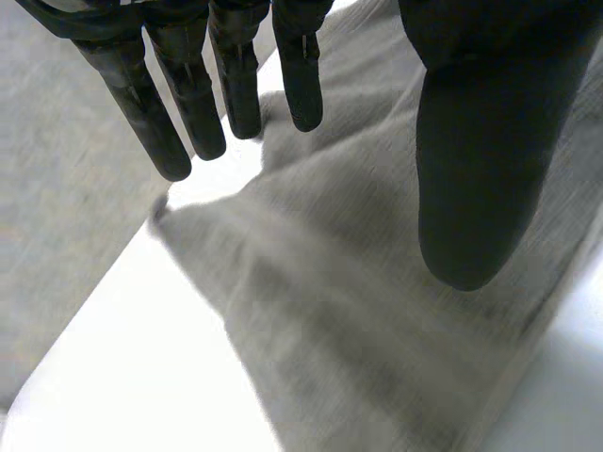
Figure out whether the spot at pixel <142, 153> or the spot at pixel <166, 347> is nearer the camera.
Between the spot at pixel <166, 347> and the spot at pixel <142, 153>, the one closer to the camera is the spot at pixel <166, 347>.
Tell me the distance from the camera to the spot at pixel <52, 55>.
The range from the camera to the spot at pixel <52, 55> is 56.7 cm.
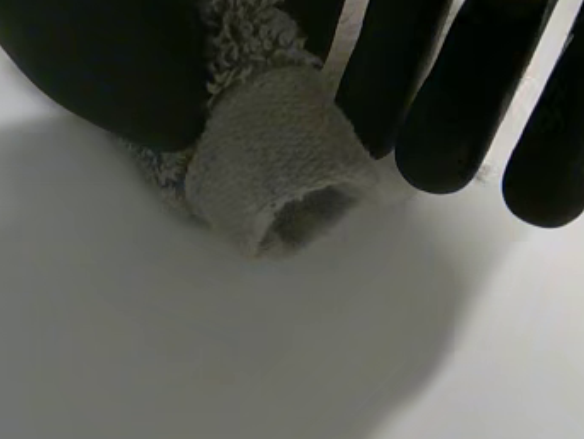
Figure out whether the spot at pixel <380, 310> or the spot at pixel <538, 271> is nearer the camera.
Between the spot at pixel <538, 271> and the spot at pixel <380, 310>, the one closer to the camera is the spot at pixel <380, 310>.
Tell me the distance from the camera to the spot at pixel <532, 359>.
The range from the camera to the spot at pixel <532, 359> is 30.9 cm.
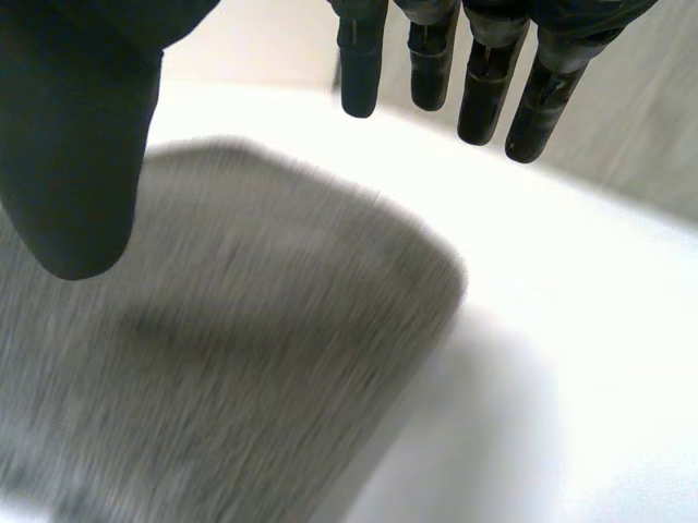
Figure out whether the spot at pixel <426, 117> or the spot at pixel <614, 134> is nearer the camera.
Between the spot at pixel <614, 134> and the spot at pixel <426, 117>, the one closer to the camera is the spot at pixel <614, 134>.
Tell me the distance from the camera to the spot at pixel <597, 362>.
The range from the camera to the spot at pixel <597, 362> is 29.6 cm.
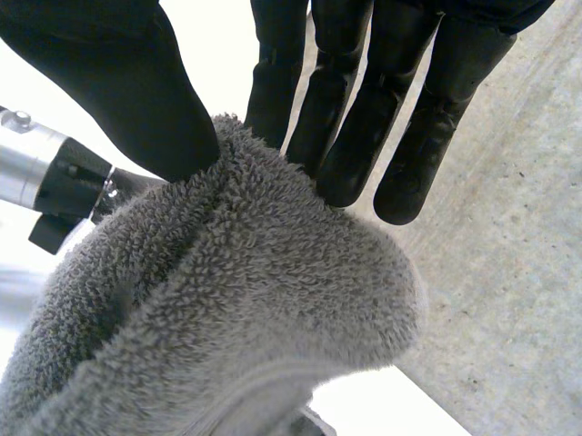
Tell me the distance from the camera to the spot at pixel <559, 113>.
The range from the camera to the spot at pixel <559, 113> is 60.4 cm.
